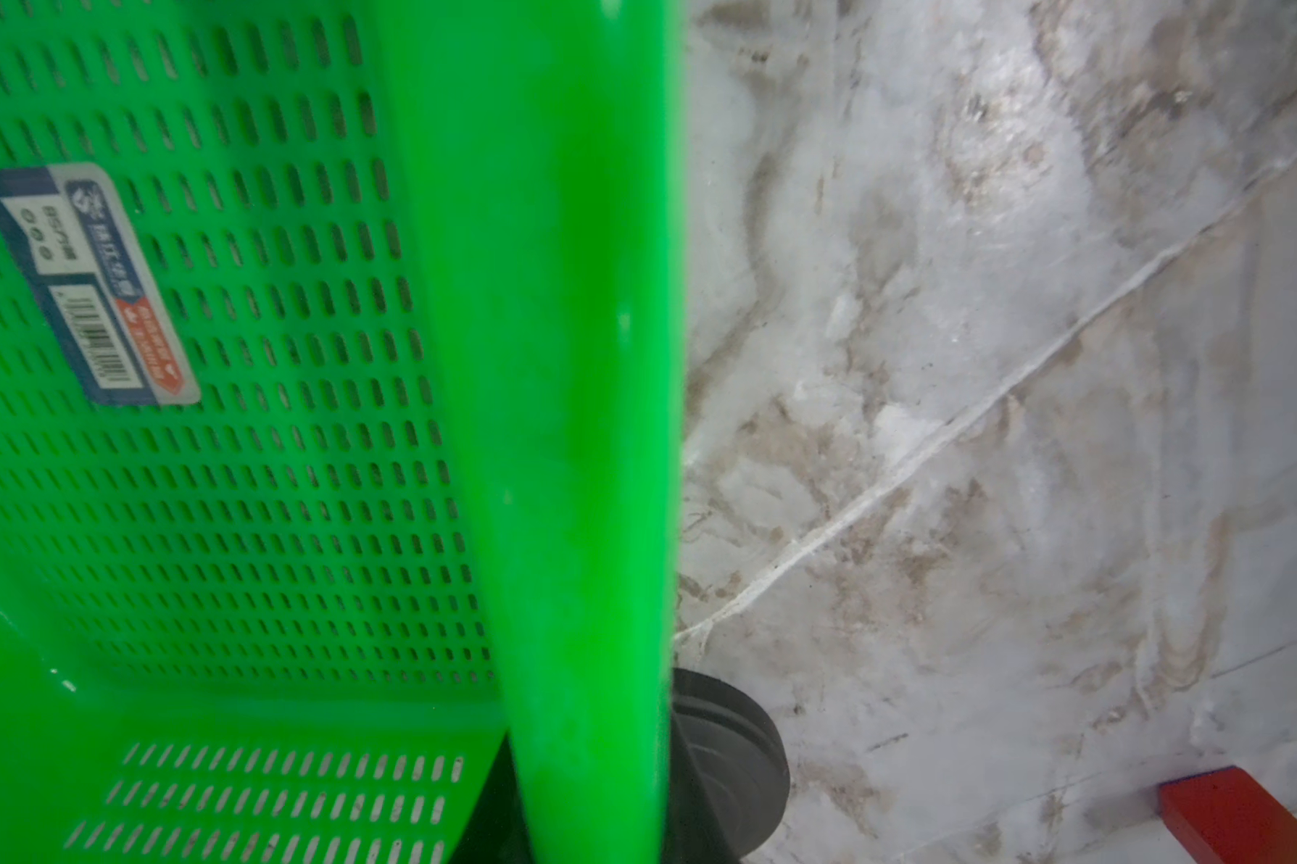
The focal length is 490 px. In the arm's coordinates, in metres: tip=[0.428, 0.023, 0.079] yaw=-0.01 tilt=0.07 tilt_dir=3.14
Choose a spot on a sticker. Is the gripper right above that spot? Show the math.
Sticker: pixel (91, 284)
Spot straight below the gripper: (617, 511)
Offset right in the image ~ -0.127 m
Offset up in the image ~ 0.068 m
Image right, in the arm's axes = (cos(yaw), sin(yaw)) = (cos(-0.01), sin(-0.01)) = (1.000, -0.010)
Image up, in the arm's axes = (-sin(yaw), cos(yaw)) = (0.010, 1.000)
Move = offset right * image right + offset up * image up = -0.127 * (1.000, -0.010) + 0.068 * (0.010, 1.000) = (-0.126, 0.069) m
New position = tip + move = (0.428, 0.023) + (-0.126, 0.069) = (0.302, 0.092) m
Length of the move = sqrt((-0.126)**2 + 0.069**2) = 0.144 m
Lined up (within 0.02 m)? 0.144 >= 0.02, so no
